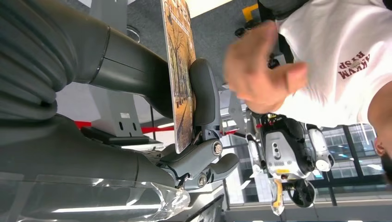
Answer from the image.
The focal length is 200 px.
farther object (the point at column 238, row 104 | the point at column 291, row 139)	point at column 238, row 104
lens-to-point at column 316, row 141 distance (meters)	1.47
which nearer the point at column 100, row 12 or the point at column 308, row 200	point at column 100, row 12
